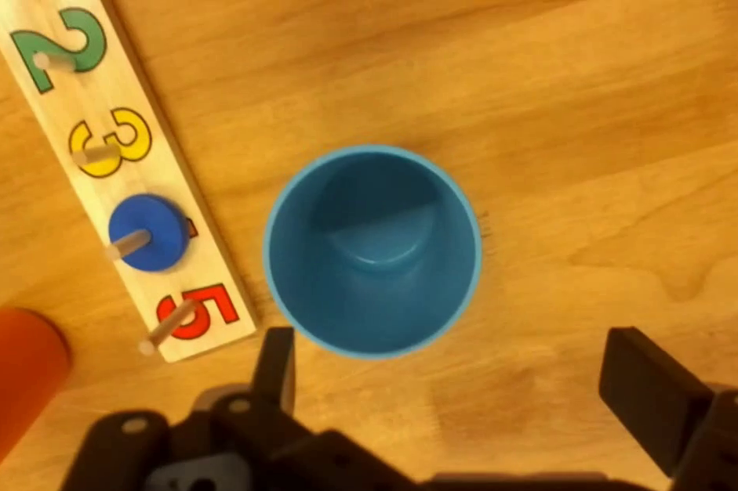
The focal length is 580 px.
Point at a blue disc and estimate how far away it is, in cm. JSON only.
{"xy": [144, 212], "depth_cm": 27.0}
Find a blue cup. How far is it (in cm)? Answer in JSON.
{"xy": [370, 233], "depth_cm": 28.2}
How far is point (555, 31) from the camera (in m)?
0.25
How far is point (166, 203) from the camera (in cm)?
27.2
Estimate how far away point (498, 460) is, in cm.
31.6
